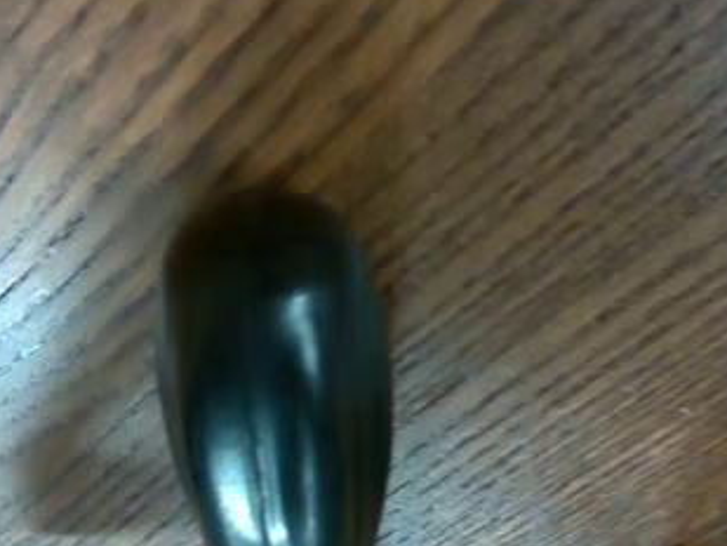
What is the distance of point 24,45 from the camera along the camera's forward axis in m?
0.077

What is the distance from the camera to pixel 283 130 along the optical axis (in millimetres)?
78

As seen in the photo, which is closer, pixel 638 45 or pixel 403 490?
pixel 638 45

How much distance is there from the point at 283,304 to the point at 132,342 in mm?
28

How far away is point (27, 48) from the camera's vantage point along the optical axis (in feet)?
0.251

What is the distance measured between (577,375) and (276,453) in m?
0.036

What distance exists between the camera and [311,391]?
0.072 meters

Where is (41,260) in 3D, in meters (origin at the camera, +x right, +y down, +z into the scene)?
(-0.037, -0.001, 0.086)

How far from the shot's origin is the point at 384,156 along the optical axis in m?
0.079

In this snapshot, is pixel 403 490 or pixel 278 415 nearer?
pixel 278 415

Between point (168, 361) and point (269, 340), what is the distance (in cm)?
1.3

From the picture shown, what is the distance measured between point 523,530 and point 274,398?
4.3cm

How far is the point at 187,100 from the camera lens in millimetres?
78

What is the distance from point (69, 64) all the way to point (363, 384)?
0.044 metres

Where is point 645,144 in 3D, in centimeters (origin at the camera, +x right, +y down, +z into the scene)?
(2.7, -1.2, 7.7)

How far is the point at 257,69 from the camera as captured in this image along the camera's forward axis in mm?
76

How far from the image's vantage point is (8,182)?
0.082 metres

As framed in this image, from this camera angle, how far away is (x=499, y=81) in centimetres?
7.5

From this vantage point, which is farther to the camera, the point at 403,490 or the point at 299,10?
the point at 403,490

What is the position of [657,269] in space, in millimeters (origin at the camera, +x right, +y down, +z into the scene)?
(30, 0, 81)

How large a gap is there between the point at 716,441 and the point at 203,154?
0.215 ft
